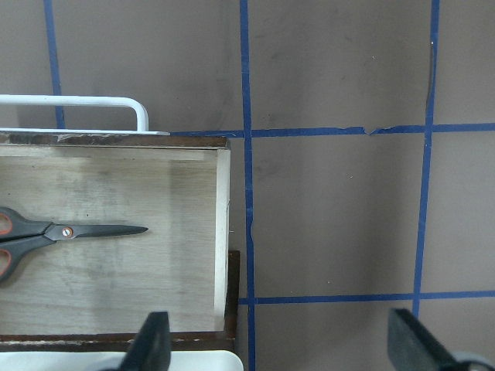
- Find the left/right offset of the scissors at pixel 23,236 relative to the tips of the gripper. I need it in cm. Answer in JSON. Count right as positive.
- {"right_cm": -23.2}
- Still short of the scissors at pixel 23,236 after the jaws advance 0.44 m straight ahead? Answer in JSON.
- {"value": false}
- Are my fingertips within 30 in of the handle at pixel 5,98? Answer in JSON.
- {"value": true}
